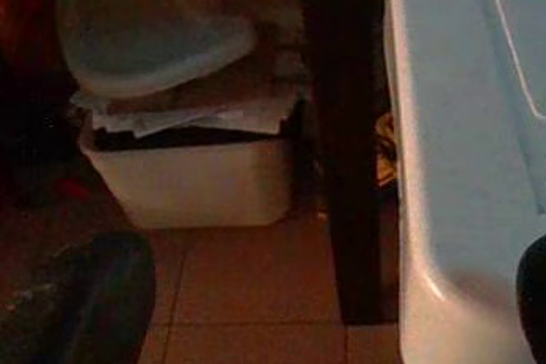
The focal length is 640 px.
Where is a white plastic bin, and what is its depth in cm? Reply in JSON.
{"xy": [236, 182], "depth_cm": 91.3}
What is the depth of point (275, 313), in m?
0.908
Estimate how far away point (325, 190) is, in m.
0.705
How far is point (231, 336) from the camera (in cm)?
89.6
